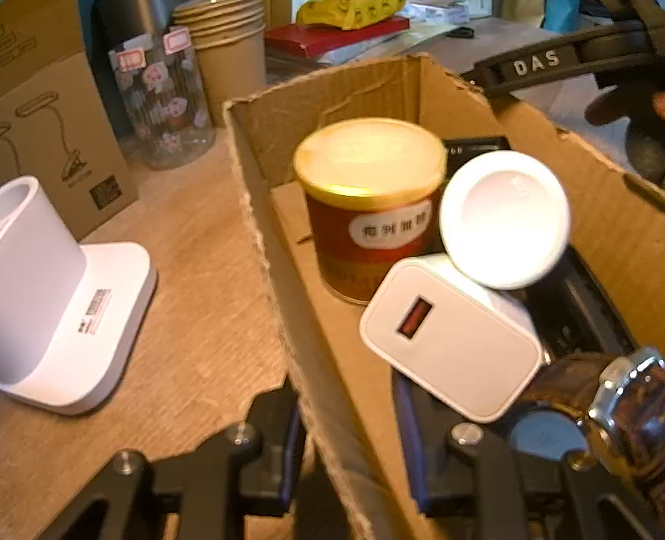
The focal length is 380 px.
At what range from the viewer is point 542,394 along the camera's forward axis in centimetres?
8.2

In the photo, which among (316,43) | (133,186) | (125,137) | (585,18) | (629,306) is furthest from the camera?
(585,18)

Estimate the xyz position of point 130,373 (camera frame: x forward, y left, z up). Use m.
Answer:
(0.155, 0.094, -0.048)

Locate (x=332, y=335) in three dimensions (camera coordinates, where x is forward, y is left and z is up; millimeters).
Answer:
(158, 0, -27)

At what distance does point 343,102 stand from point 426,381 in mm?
172

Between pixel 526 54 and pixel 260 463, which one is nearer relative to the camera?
pixel 260 463

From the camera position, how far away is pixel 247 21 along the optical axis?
245 millimetres

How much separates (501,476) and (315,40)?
418 mm

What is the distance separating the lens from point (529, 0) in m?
0.820

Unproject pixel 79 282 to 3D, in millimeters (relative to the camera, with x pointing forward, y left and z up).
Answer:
(179, 142, -7)

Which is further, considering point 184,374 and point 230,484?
point 184,374

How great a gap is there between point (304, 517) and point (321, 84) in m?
0.210

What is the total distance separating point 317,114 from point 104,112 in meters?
0.142

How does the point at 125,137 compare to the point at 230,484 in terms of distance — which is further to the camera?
the point at 125,137

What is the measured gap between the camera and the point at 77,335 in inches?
6.10

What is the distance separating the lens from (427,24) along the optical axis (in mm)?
452

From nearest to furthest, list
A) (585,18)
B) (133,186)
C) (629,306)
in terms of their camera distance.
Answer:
(629,306) → (133,186) → (585,18)

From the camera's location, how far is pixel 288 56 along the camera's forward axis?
382 mm

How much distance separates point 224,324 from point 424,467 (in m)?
0.122

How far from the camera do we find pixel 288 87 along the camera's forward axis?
0.193 metres

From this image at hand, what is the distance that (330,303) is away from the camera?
170 millimetres

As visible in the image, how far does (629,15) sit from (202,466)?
21.3cm

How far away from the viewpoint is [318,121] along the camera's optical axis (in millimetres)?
213
